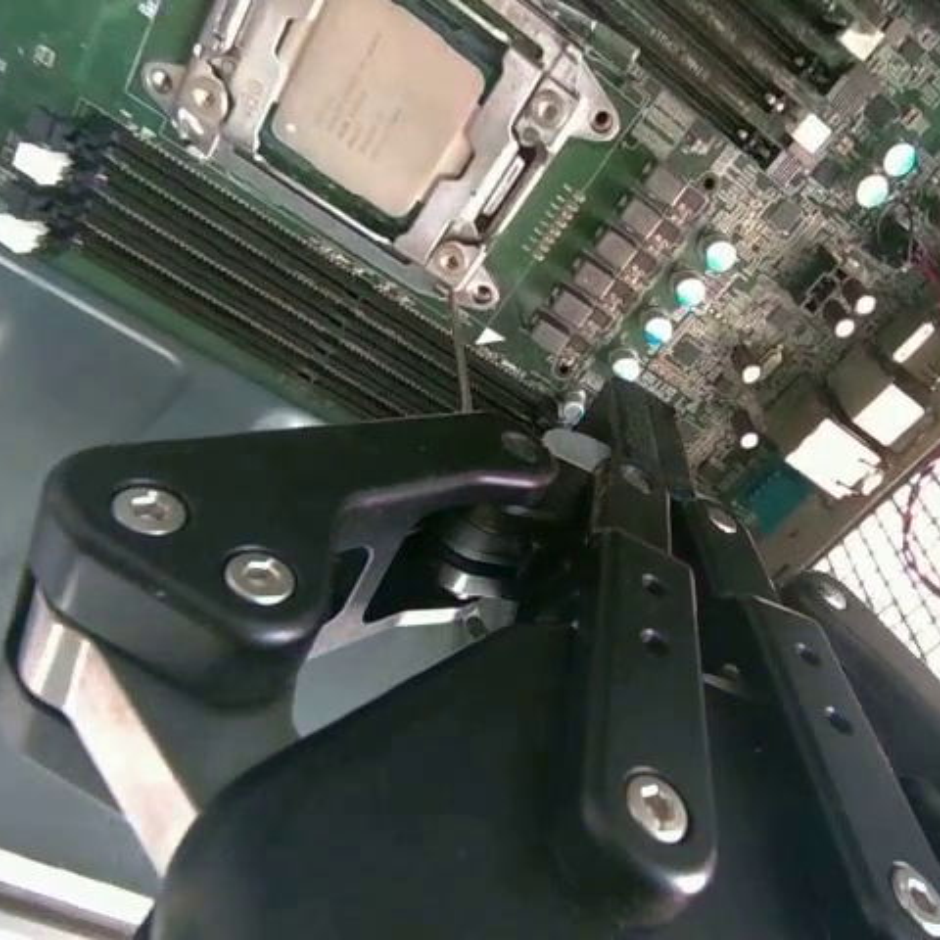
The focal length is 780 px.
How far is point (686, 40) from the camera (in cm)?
18.6
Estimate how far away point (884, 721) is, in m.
0.101
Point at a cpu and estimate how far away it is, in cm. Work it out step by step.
Position in the image: (375, 100)
Edges: (301, 55), (465, 155)
Size in the image = sqrt((465 - 301)^2 + (155 - 55)^2) = 192 px
True size: about 4.4 cm
Depth = focal length * true size / size in the image = 780 * 4.4 / 192 = 17.9 cm
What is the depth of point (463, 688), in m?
0.074
